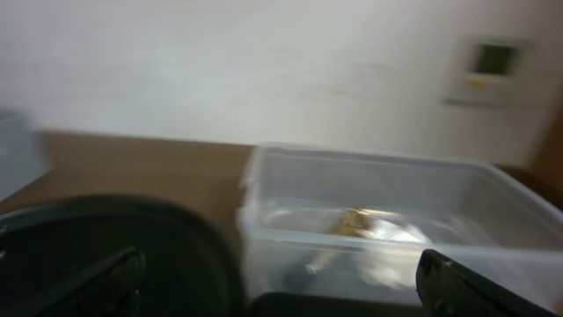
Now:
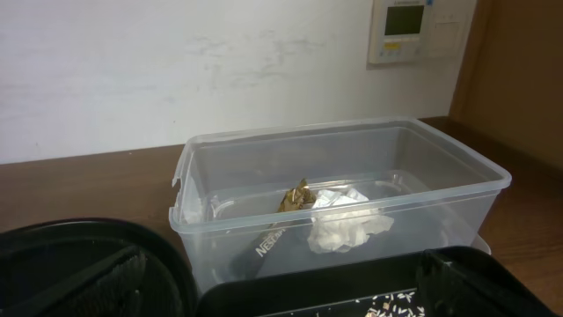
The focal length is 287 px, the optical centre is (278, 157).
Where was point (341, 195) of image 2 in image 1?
[399, 229]
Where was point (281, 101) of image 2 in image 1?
[345, 121]
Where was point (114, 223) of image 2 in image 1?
[178, 208]
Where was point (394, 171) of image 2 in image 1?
[457, 215]
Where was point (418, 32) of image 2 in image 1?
[504, 73]
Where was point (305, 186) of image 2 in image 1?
[360, 211]
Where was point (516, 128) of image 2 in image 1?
out of view
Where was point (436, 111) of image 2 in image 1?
[509, 158]
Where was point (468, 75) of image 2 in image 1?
[558, 127]
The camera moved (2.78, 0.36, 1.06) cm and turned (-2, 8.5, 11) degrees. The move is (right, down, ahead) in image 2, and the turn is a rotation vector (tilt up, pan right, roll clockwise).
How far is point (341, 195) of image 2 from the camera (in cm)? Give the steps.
Same point in image 1: (399, 229)
Lens distortion: small
Without the rotation = (399, 229) rotated by (2, -8.5, -11) degrees = (361, 196)
Shift in x = 361 - 341 = 20 px
Pixels from centre = 361 - 278 = 83 px
Depth = (focal length * move right - pixels from centre * move ahead) / shift = (287 * 2.78 - 83 * 1.06) / 20 = (797.86 - 87.98) / 20 = 709.88 / 20 = 35.5 cm
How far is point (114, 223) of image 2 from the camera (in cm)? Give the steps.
Same point in image 1: (178, 208)
Lens distortion: small
Without the rotation = (178, 208) rotated by (2, -8.5, -11) degrees = (140, 224)
Shift in x = 140 - 114 = 26 px
Pixels from centre = 140 - 278 = -138 px
Depth = (focal length * move right - pixels from centre * move ahead) / shift = (287 * 2.78 - (-138) * 1.06) / 26 = (797.86 - (-146.28)) / 26 = 944.14 / 26 = 36.3 cm
